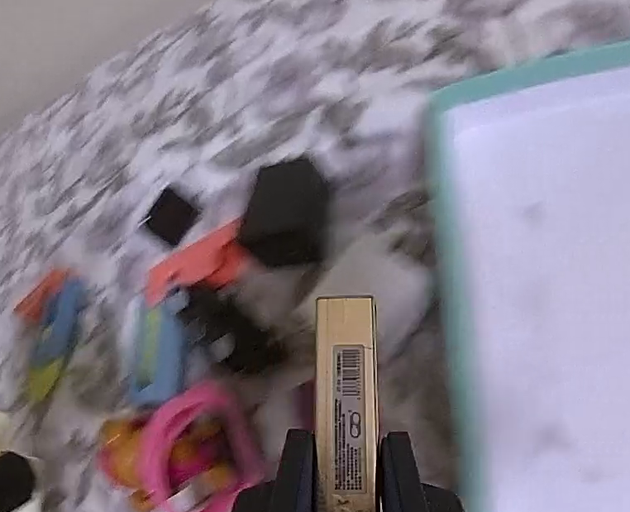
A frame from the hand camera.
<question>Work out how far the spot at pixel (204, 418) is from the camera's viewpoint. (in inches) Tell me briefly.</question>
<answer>Relative to the camera, the spot at pixel (204, 418) sits at a depth of 8.4 inches.</answer>
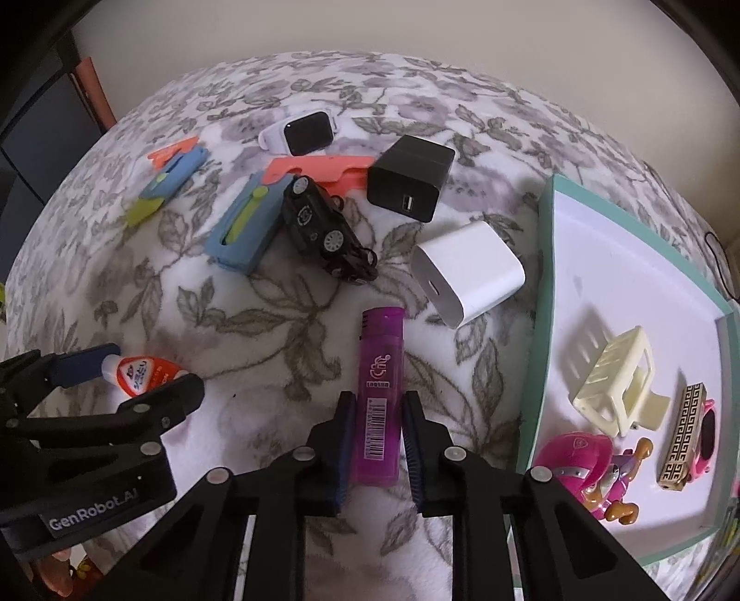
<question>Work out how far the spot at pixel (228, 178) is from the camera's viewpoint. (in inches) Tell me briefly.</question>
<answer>Relative to the camera, the spot at pixel (228, 178) sits at a depth of 7.1 inches.</answer>
